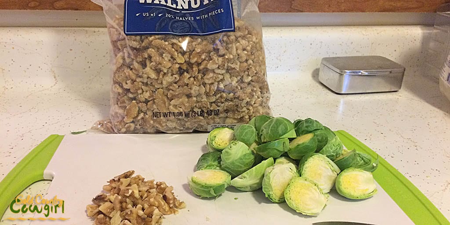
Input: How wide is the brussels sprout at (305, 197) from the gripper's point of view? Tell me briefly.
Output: Measured across, the brussels sprout at (305, 197) comes to 41 mm.
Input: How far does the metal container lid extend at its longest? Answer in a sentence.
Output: The estimated length of the metal container lid is 126 mm.
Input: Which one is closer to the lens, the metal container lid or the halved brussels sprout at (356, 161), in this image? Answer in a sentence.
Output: Of the halved brussels sprout at (356, 161) and the metal container lid, the one nearer the lens is the halved brussels sprout.
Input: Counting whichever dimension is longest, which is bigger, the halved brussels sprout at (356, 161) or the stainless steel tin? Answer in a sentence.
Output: When the halved brussels sprout at (356, 161) is compared to the stainless steel tin, the one with the greater longest dimension is the stainless steel tin.
